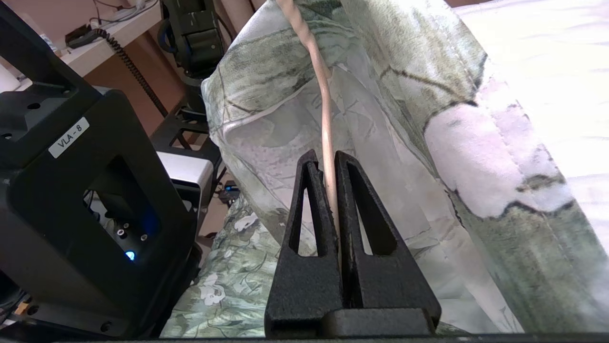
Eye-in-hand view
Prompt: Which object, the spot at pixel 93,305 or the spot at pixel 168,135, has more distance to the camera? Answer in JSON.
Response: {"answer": "spot at pixel 168,135"}

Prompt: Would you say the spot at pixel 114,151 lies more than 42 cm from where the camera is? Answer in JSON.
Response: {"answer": false}

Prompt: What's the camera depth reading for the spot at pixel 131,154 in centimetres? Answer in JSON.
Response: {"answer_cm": 30.9}

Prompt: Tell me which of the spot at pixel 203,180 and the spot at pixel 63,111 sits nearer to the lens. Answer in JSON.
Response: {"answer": "spot at pixel 63,111"}

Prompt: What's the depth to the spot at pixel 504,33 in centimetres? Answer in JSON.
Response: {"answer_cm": 54.3}

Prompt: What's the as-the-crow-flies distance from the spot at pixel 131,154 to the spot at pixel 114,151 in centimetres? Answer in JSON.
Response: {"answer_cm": 2.5}

